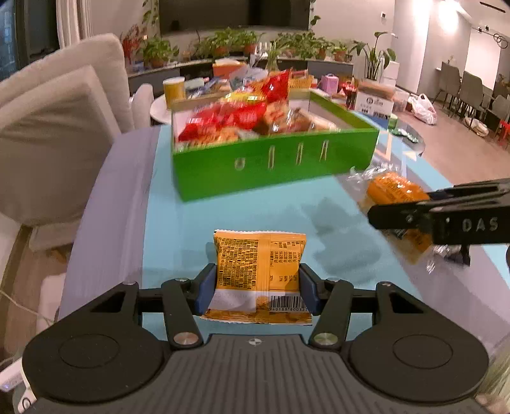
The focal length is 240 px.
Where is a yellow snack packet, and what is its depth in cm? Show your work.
Pixel: (257, 281)
Edge pixels: (257, 322), (260, 231)
Apparent span = sqrt((260 - 257)^2 + (322 - 231)^2) = 91 px
True span: about 5.7 cm
Depth = focal length * true span / apparent span = 240 * 5.7 / 91 = 15.0 cm
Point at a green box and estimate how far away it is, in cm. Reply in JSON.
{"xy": [239, 166], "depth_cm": 27.0}
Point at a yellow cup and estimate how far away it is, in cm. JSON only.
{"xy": [172, 85], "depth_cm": 75.5}
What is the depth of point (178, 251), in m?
0.227
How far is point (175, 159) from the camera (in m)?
0.238
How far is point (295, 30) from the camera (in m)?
2.033
